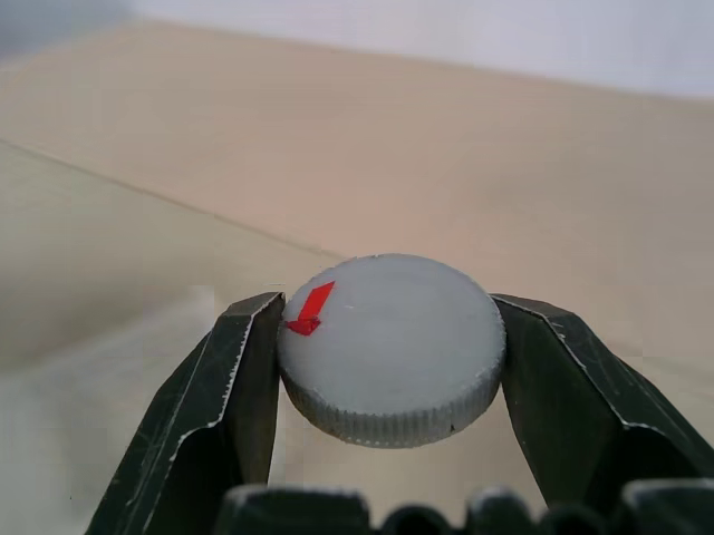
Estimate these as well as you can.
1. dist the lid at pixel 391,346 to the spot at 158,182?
0.339 m
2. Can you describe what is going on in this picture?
Two dark gripper fingers hold a round, pale grey cap-like object with a ridged edge and a red mark on top. Behind it is a blurry, plain surface in beige and pale tones, with a whitish area at the top. Nothing else stands out in the scene.
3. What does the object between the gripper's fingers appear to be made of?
Probably plastic
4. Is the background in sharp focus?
No, it's blurry
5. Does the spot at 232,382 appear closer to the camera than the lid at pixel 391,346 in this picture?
yes
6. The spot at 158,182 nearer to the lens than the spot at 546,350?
no
